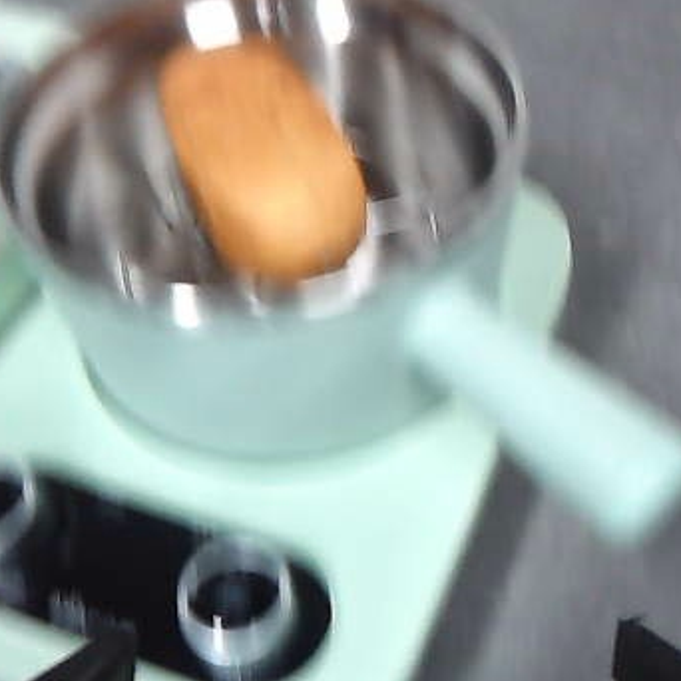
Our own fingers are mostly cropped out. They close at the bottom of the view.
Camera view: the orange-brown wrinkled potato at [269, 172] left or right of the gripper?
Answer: left
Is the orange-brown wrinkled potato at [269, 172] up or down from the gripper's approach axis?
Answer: up
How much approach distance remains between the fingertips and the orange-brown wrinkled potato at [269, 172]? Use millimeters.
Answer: about 175 mm
